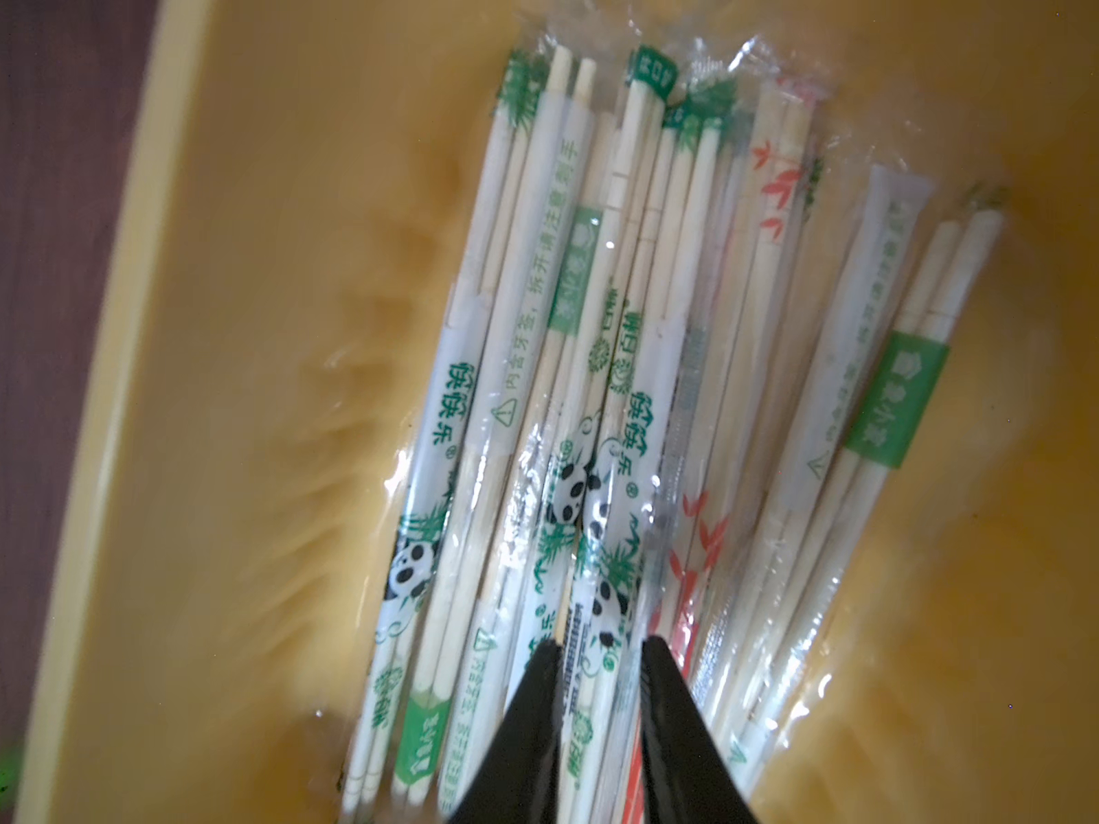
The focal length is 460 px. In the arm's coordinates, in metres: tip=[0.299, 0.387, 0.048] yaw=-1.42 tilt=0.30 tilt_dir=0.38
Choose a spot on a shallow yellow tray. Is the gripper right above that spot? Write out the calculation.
Shallow yellow tray: at (181, 728)
Spot straight below the gripper: (620, 623)
Gap right in the picture ≈ -0.090 m
Gap up in the picture ≈ -0.013 m
Picture right, in the arm's axes = (cos(yaw), sin(yaw)) = (cos(-1.42), sin(-1.42)) = (0.150, -0.989)
Picture up, in the arm's axes = (-sin(yaw), cos(yaw)) = (0.989, 0.150)
Move = gap right × picture right + gap up × picture up = -0.090 × (0.150, -0.989) + (-0.013) × (0.989, 0.150) = (-0.026, 0.087) m
New position = tip + move = (0.299, 0.387) + (-0.026, 0.087) = (0.273, 0.474) m
Distance to move = √((-0.026)² + 0.087²) = 0.091 m
Lined up (within 0.02 m)? 0.091 ≥ 0.02, so no
